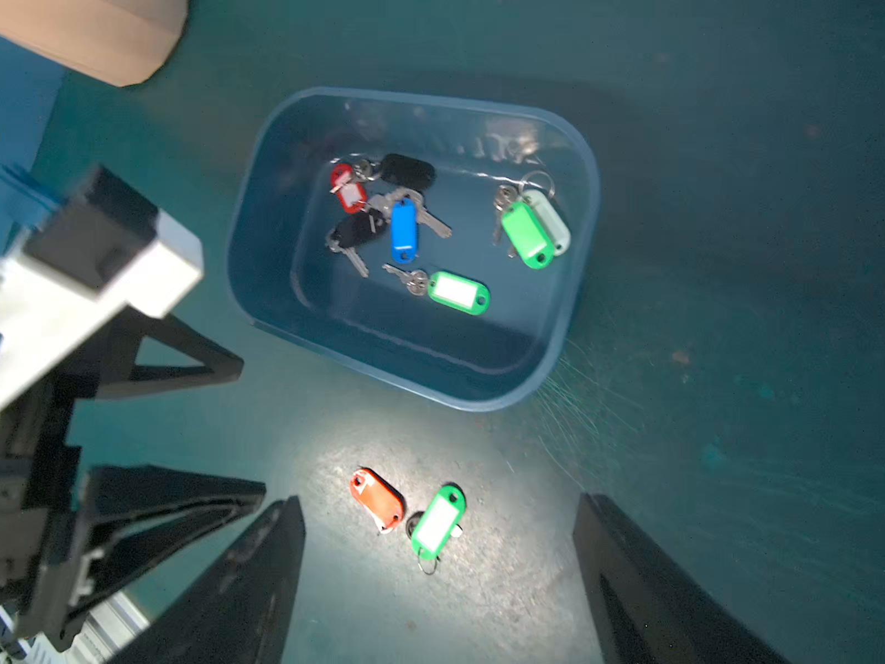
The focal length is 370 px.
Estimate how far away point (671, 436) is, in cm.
22.9
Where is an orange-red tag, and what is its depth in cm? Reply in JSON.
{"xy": [376, 498], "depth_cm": 28.4}
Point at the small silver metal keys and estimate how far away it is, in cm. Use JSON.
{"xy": [436, 225], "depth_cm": 29.5}
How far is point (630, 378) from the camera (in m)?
0.24
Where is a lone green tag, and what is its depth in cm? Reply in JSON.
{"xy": [457, 294], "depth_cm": 27.8}
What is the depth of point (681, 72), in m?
0.25
